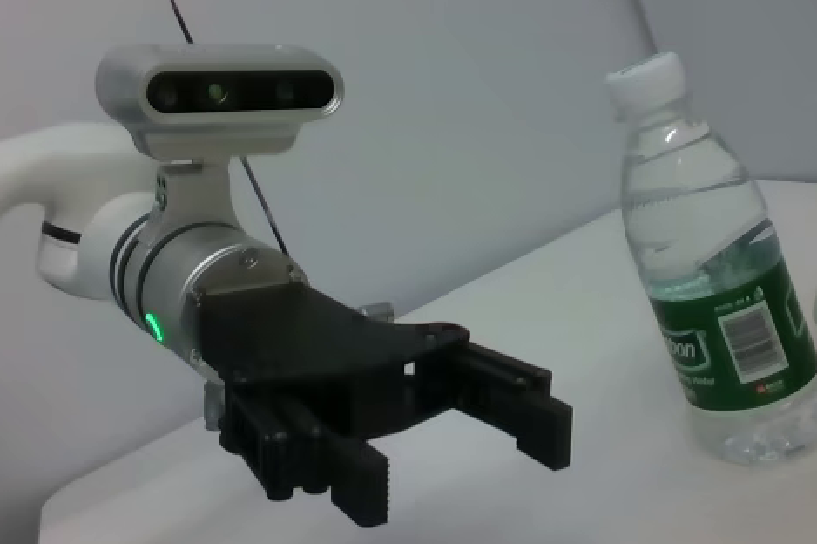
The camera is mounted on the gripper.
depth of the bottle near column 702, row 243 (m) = 0.43
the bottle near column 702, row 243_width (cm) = 6
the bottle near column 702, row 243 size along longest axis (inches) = 7
